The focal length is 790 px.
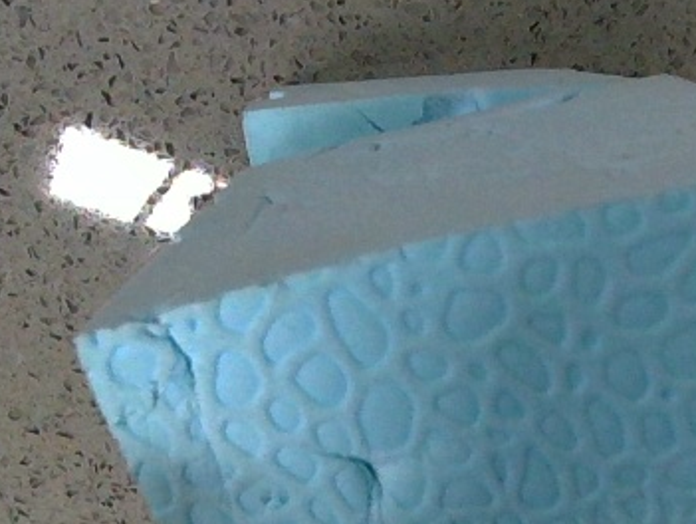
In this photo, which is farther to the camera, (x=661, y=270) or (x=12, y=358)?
(x=12, y=358)

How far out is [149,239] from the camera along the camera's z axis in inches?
7.24

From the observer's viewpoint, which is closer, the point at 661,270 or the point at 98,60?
the point at 661,270

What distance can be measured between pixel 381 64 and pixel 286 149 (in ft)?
0.205

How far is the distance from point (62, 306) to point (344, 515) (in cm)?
14.1

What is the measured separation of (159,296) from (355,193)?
0.072ft

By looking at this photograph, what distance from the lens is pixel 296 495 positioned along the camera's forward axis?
6.2 centimetres

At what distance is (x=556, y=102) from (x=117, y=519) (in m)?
0.158

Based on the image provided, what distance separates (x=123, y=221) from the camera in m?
0.183

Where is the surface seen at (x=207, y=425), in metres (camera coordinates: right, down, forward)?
(-0.011, 0.012, 0.062)

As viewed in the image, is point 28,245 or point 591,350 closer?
point 591,350

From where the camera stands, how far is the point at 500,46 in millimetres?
173

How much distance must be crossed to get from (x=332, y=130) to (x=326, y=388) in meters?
0.066

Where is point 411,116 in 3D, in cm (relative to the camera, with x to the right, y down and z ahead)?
(1.0, -2.1, 11.7)

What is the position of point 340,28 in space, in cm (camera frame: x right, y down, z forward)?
(-0.1, -5.0, 17.2)

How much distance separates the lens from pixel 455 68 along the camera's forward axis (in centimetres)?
17.4

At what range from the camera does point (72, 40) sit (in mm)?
173

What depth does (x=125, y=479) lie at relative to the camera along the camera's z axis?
19.8 cm

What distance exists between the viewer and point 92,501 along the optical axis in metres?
0.200

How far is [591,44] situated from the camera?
17.3 cm

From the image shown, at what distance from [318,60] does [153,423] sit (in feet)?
0.410
